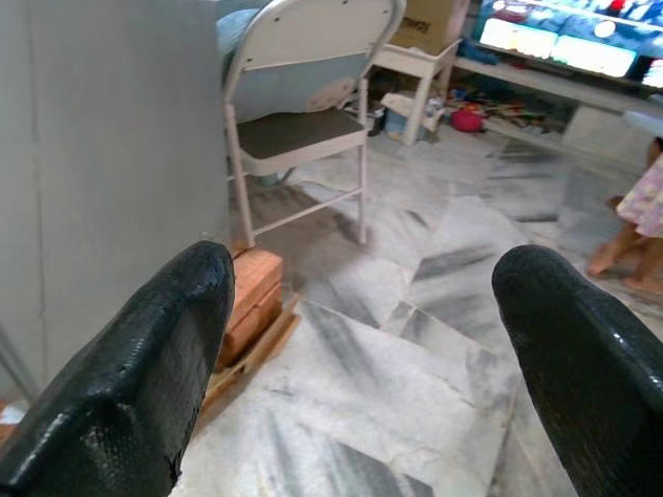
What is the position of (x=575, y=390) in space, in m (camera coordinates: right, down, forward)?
(0.042, 0.024, 0.073)

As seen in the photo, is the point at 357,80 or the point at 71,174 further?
the point at 357,80

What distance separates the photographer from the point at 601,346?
0.067 m

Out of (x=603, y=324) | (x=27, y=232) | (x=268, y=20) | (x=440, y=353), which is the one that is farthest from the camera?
(x=440, y=353)

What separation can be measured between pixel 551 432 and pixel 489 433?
3.228 feet

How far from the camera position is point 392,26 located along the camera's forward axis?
0.984 meters

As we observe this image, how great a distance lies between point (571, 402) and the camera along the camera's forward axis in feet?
0.245

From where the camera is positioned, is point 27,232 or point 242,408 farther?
point 242,408

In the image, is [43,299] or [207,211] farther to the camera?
[207,211]

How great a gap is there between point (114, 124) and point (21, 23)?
0.144 metres

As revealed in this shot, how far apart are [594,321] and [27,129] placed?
50.5cm

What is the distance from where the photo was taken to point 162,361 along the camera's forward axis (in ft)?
0.208

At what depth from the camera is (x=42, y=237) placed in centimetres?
47.1

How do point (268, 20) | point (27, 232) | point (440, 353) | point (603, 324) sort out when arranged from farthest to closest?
point (440, 353), point (268, 20), point (27, 232), point (603, 324)

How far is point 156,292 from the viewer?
71 millimetres

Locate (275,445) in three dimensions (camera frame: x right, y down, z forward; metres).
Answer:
(-0.114, 0.398, 0.866)

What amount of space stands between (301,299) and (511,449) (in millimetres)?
603

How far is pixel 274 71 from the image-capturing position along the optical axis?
888 millimetres

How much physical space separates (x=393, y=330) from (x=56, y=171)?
0.858m

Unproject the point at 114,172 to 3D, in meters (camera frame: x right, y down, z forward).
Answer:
(-0.276, -0.097, 0.539)

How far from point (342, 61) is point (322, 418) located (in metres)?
0.806

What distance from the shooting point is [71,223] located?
1.648ft

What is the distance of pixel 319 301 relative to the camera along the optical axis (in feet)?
3.800
